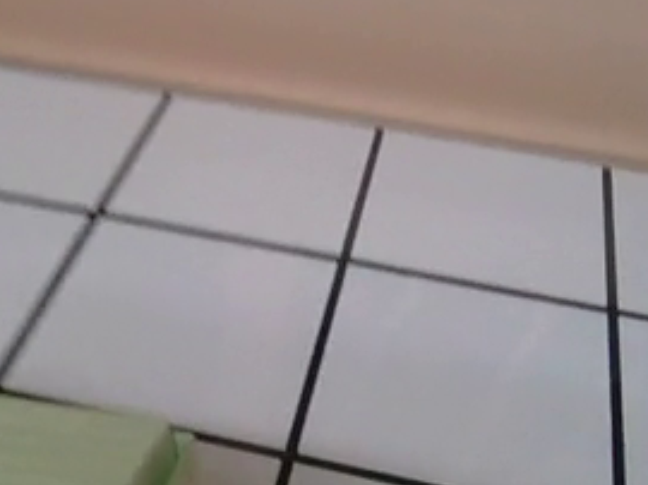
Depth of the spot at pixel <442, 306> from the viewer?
0.352 m

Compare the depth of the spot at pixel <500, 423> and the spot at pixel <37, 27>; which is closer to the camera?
The spot at pixel <500, 423>

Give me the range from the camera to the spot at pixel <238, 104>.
0.452 m

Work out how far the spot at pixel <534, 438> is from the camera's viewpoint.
0.305 m

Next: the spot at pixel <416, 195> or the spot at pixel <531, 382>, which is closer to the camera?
The spot at pixel <531, 382>

